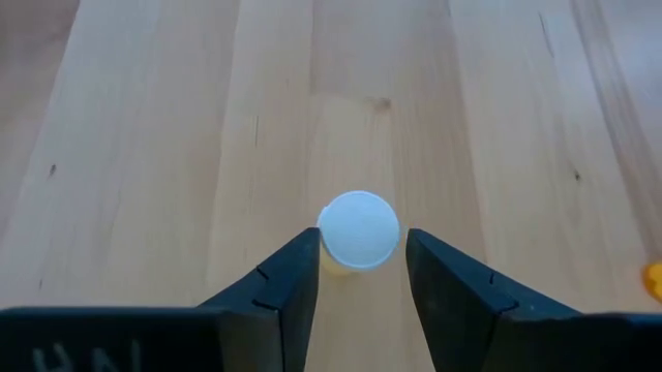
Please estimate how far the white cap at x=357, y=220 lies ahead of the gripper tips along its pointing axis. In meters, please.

about 0.005 meters

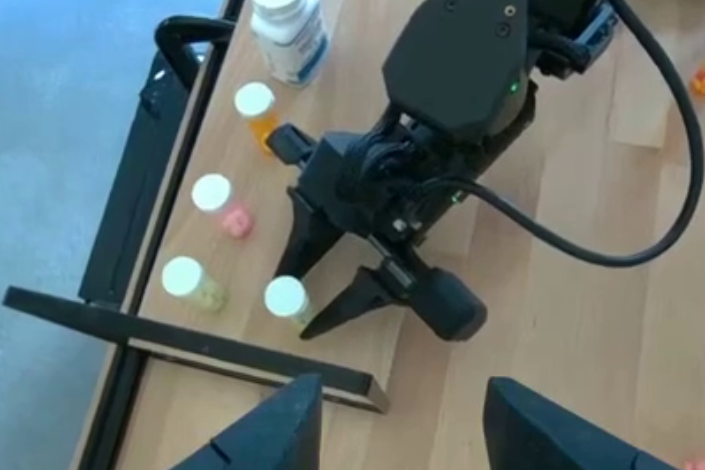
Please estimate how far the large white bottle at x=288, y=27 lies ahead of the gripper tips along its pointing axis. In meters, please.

about 0.352 meters

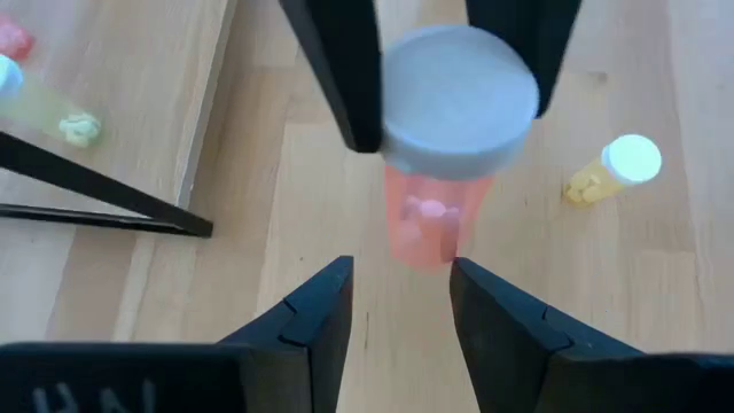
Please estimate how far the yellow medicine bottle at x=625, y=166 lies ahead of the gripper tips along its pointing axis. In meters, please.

about 0.097 meters

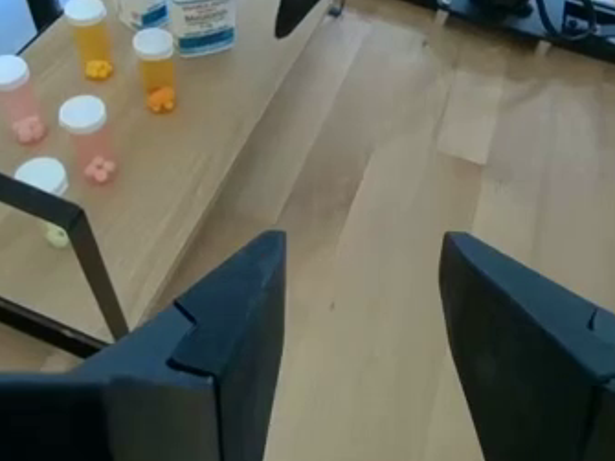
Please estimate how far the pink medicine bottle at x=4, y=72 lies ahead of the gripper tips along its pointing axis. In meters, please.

about 0.269 meters

